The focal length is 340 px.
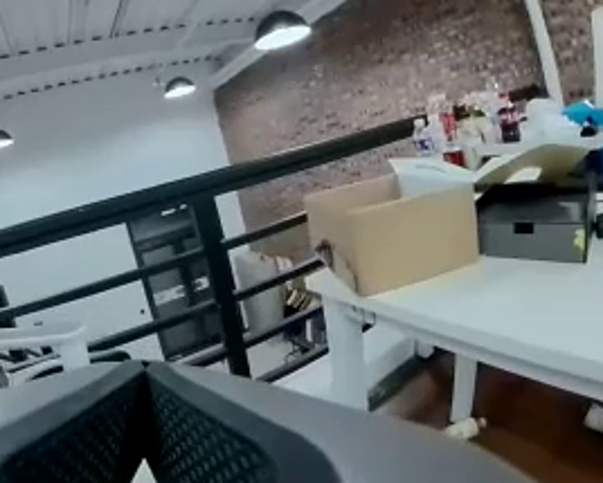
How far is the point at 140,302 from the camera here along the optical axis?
574.4 centimetres

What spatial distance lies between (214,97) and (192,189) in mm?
5900

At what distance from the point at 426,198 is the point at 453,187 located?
0.178 feet

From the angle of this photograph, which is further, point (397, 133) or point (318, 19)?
point (318, 19)

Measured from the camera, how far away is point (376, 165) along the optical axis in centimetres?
429.6

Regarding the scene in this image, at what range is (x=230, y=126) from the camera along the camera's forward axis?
20.921 ft

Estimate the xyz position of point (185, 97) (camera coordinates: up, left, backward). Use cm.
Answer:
(268.7, 199.9, -571.4)

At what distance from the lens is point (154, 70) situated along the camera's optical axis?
17.450 feet

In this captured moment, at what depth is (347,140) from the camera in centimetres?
131.7

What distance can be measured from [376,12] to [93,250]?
17.827 feet

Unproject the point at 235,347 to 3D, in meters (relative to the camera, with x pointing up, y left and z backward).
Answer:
(-0.351, 0.200, -1.113)

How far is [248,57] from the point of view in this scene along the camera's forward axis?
5.036 meters

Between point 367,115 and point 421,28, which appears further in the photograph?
point 367,115

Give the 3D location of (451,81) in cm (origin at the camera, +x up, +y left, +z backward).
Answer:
(143.1, -151.2, -321.9)

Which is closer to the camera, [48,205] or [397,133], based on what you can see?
[397,133]

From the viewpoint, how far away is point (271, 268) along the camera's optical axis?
6.672 m

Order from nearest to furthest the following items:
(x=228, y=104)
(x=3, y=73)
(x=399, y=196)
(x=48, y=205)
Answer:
1. (x=399, y=196)
2. (x=3, y=73)
3. (x=48, y=205)
4. (x=228, y=104)

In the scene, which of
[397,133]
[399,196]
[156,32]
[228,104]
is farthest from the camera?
[228,104]

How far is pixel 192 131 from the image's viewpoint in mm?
5887

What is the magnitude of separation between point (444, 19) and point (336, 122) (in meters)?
1.859

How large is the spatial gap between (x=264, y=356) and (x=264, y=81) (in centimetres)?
466.3

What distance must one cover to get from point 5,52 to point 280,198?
482.9cm

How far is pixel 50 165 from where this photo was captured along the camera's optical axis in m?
4.426
